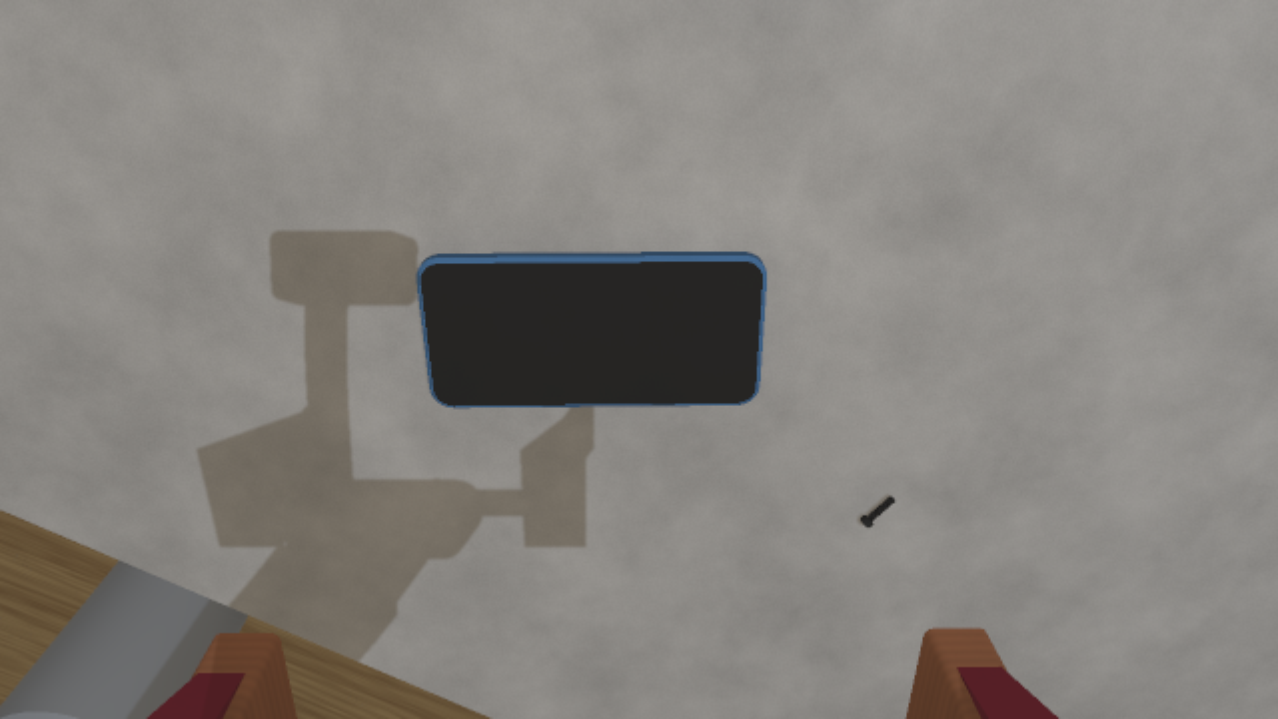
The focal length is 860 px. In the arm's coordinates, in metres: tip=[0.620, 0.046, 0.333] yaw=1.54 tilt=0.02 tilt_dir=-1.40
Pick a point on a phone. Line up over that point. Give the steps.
Phone: pixel (594, 328)
Spot straight below the gripper: (617, 216)
Offset right in the picture: about -0.010 m
Offset up in the picture: about -0.045 m
Picture right, in the arm's axes = (cos(yaw), sin(yaw)) = (cos(1.54), sin(1.54)) = (0.031, 1.000)
Picture up, in the arm's axes = (-sin(yaw), cos(yaw)) = (-1.000, 0.031)
Move = offset right * picture right + offset up * picture up = -0.010 * (0.031, 1.000) + (-0.045) * (-1.000, 0.031) = (0.045, -0.011) m
Goal = tip + move = (0.620, 0.046) + (0.045, -0.011) = (0.665, 0.035) m
Distance to move = sqrt(0.045^2 + (-0.011)^2) = 0.046 m
Lined up to begin with (within 0.02 m)? 0.046 >= 0.02, so no
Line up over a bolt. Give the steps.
Bolt: pixel (877, 512)
Spot straight below the gripper: (617, 216)
Offset right in the picture: about 0.124 m
Offset up in the picture: about -0.140 m
Picture right, in the arm's axes = (cos(yaw), sin(yaw)) = (cos(1.54), sin(1.54)) = (0.031, 1.000)
Picture up, in the arm's axes = (-sin(yaw), cos(yaw)) = (-1.000, 0.031)
Move = offset right * picture right + offset up * picture up = 0.124 * (0.031, 1.000) + (-0.140) * (-1.000, 0.031) = (0.144, 0.120) m
Goal = tip + move = (0.620, 0.046) + (0.144, 0.120) = (0.764, 0.166) m
Distance to move = sqrt(0.144^2 + 0.120^2) = 0.187 m
Lined up to begin with (within 0.02 m)? 0.187 >= 0.02, so no
